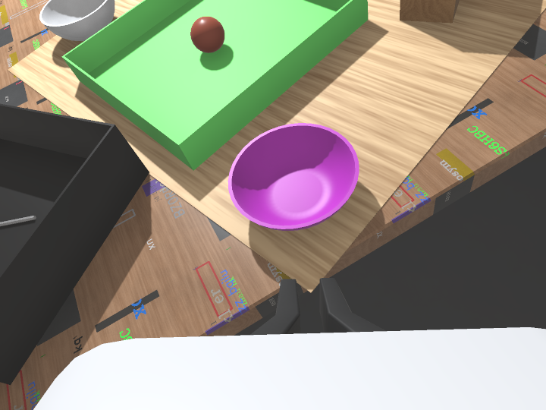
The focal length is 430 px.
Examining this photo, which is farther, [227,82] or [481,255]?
[481,255]

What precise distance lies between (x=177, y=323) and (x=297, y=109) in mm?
230

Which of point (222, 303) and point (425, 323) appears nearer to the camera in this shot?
point (222, 303)

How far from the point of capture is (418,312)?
98.1 cm

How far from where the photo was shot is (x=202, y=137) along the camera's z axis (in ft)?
1.292

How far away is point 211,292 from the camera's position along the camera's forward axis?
33.4 cm

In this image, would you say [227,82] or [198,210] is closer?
[198,210]

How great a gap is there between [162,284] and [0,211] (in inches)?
8.27

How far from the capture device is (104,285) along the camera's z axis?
1.177ft

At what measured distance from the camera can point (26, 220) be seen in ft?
1.350

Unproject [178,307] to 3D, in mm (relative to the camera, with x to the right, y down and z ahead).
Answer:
(-73, 79, 333)

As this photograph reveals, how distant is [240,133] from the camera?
0.423 m

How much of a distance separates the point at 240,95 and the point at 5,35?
1.555 ft

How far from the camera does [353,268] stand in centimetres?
107.5

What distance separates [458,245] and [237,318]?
87.3 centimetres

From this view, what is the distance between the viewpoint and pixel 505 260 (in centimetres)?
100.5

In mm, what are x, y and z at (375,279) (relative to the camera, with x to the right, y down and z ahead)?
(252, 181, 1047)
